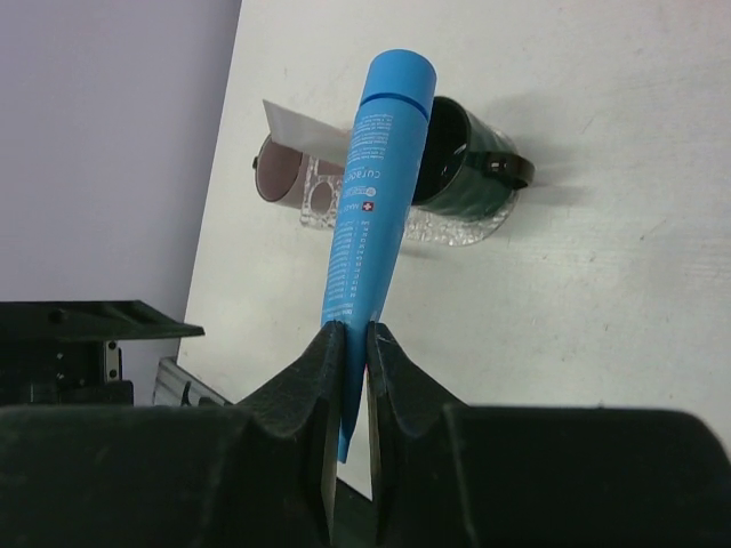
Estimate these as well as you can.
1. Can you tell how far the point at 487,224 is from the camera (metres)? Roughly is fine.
Estimated at 0.40 m.
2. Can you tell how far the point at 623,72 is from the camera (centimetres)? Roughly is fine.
Approximately 34 cm.
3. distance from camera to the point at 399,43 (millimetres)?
514 mm, roughly.
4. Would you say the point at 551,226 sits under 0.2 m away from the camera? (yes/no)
no
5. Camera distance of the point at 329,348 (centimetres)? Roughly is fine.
11 cm from the camera.
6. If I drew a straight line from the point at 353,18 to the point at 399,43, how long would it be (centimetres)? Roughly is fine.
That's roughly 11 cm.
